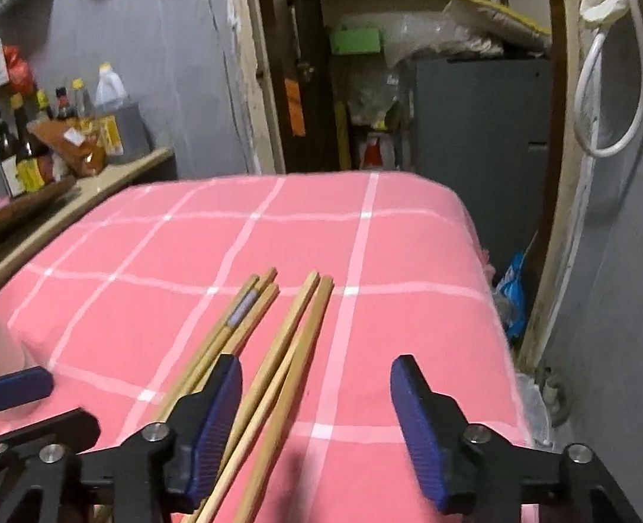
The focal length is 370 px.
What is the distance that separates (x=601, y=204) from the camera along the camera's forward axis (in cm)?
64.6

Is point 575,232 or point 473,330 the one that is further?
point 575,232

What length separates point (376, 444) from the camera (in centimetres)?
15.5

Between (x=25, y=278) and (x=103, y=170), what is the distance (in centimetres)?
51.0

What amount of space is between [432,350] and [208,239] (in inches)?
8.82

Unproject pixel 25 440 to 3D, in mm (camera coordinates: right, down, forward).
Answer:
(-116, 70, 94)

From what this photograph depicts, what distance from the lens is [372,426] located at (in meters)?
0.164

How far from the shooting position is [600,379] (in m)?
0.657

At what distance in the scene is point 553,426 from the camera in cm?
79.4

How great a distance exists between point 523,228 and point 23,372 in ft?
4.270

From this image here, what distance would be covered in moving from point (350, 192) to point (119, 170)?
23.13 inches

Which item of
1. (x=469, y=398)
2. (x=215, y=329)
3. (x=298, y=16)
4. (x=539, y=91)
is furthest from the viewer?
(x=298, y=16)

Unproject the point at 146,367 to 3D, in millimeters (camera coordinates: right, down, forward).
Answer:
(-113, 68, 209)

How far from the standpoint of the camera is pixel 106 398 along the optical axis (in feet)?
0.616

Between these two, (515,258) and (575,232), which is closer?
(575,232)

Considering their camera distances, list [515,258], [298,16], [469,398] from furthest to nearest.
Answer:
1. [298,16]
2. [515,258]
3. [469,398]

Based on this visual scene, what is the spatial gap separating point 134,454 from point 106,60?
0.967m

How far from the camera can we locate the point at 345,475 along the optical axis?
5.62 inches

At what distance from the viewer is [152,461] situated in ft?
0.205

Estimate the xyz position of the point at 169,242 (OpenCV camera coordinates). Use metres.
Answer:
(-0.146, -0.019, 0.329)

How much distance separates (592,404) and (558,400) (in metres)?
0.154

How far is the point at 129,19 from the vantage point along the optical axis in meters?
0.627

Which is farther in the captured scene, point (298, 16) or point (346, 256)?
point (298, 16)
